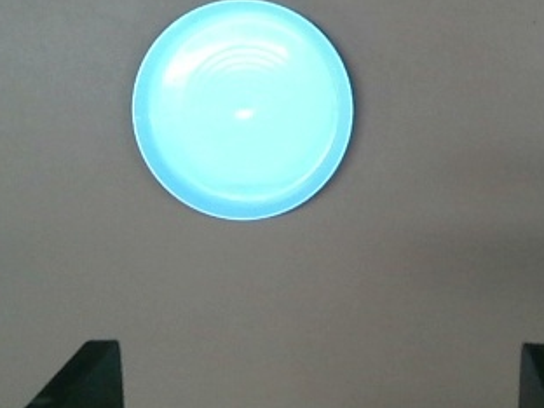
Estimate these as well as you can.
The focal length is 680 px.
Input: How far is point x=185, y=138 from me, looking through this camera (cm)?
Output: 59
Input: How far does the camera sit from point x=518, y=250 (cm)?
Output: 57
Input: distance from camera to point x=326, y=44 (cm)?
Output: 55
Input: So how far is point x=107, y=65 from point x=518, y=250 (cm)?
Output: 39
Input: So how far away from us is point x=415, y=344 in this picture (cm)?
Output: 60
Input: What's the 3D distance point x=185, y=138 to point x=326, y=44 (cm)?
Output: 15
